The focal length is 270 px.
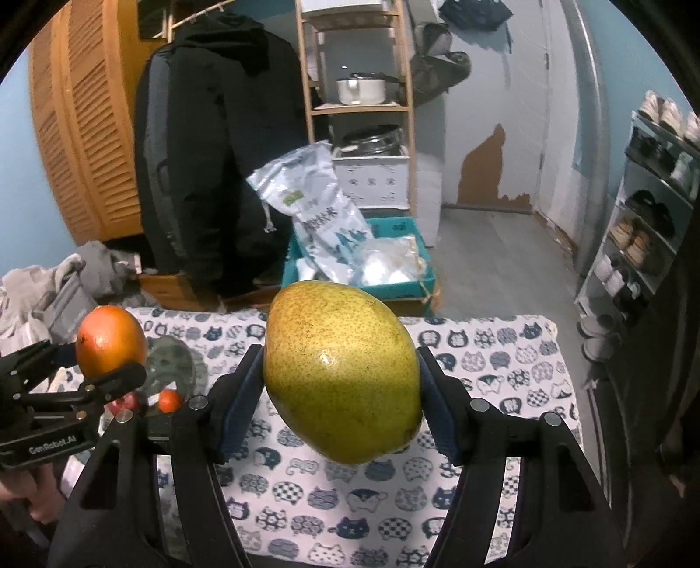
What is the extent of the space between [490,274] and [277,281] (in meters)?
0.925

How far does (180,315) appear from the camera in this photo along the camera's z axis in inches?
21.10

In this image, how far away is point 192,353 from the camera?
0.474m

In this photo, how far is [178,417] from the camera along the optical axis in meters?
0.065

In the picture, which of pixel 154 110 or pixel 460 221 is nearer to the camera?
pixel 154 110

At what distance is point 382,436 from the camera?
0.085m

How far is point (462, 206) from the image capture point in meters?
1.578

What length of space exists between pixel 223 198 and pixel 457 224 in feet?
4.224

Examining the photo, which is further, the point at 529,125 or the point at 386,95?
the point at 529,125

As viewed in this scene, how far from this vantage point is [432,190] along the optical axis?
3.542 ft

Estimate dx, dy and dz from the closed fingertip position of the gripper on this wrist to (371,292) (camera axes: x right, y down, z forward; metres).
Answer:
(0.071, -0.015, 0.463)

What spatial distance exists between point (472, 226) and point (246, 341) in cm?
141.2

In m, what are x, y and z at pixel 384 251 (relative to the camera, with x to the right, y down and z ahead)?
(0.107, -0.073, 0.618)

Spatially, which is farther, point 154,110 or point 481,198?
point 481,198

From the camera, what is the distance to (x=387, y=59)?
0.734 metres

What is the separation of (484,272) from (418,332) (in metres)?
0.866

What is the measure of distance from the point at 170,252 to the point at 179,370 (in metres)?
0.436

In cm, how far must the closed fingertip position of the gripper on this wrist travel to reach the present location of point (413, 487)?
28.9

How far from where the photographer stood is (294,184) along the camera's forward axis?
587 mm

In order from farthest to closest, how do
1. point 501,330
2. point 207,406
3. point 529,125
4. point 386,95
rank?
point 529,125 > point 386,95 > point 501,330 > point 207,406

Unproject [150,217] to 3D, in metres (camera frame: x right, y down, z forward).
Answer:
(-0.563, -0.197, 0.652)

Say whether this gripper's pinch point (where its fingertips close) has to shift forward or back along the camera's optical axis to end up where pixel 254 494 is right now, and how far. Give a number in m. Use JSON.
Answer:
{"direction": "forward", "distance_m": 0.140}

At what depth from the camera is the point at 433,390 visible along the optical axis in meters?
0.085

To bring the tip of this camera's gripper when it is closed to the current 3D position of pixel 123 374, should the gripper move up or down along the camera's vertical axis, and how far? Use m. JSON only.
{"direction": "down", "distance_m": 0.023}

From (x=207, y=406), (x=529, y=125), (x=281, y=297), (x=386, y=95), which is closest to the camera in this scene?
(x=207, y=406)

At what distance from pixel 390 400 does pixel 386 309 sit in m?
0.038

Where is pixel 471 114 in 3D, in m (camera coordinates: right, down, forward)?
(0.758, -0.958, 1.178)
